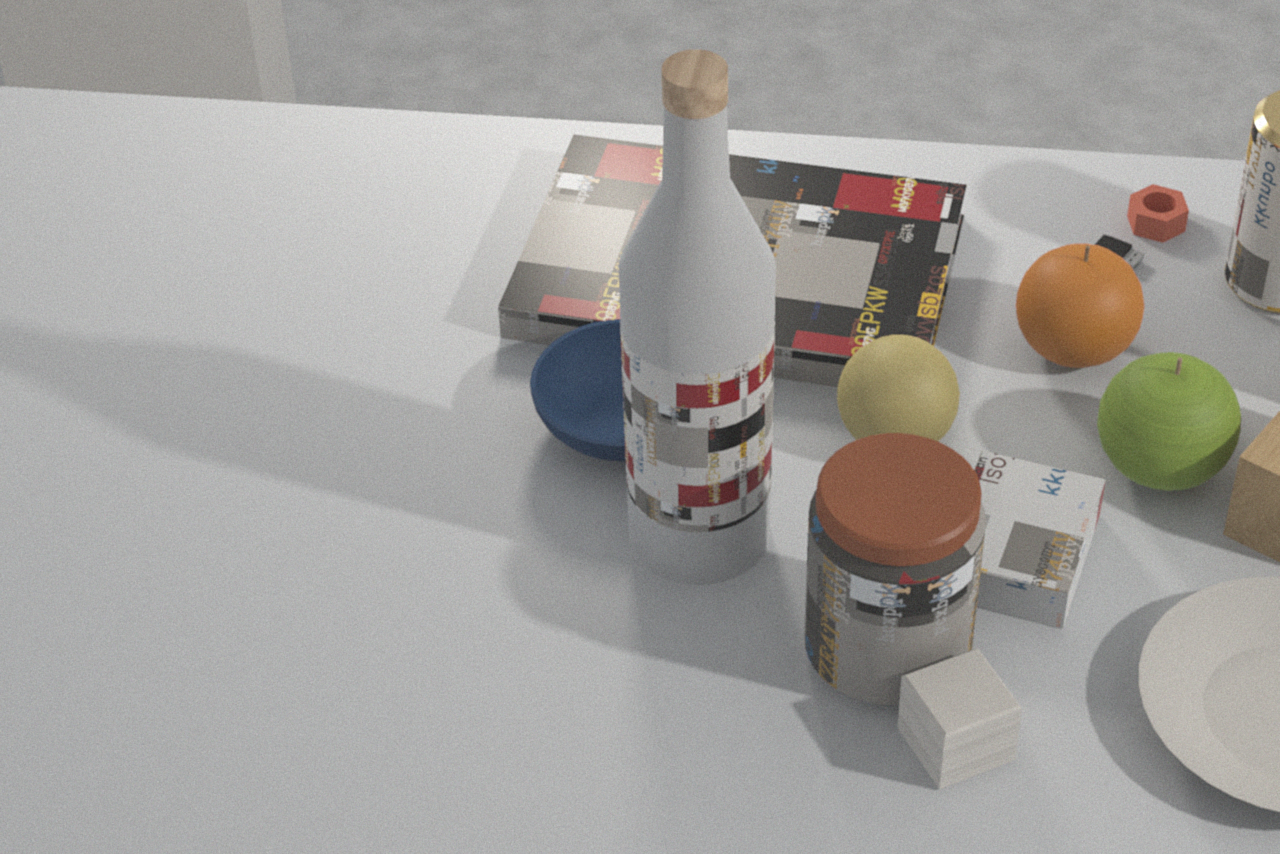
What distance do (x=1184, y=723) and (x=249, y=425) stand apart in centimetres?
54.1

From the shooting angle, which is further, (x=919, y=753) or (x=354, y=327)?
(x=354, y=327)

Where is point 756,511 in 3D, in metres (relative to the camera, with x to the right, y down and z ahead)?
(0.060, 0.044, 1.216)

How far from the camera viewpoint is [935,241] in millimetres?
1397

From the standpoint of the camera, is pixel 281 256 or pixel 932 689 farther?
pixel 281 256

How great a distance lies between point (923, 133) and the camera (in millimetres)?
3082

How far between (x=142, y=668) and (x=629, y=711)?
0.826ft

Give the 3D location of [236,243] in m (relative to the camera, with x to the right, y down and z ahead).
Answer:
(-0.249, -0.113, 1.451)

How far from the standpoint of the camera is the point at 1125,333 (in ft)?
4.313

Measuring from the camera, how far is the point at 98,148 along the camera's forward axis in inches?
60.04

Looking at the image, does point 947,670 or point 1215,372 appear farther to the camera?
point 1215,372

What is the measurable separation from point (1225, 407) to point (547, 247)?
410 mm

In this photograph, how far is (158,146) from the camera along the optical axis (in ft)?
5.003

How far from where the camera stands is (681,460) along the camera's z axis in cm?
117.3

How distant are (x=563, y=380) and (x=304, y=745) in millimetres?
278

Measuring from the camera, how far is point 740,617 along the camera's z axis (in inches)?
47.94

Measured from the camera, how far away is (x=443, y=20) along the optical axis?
129.92 inches
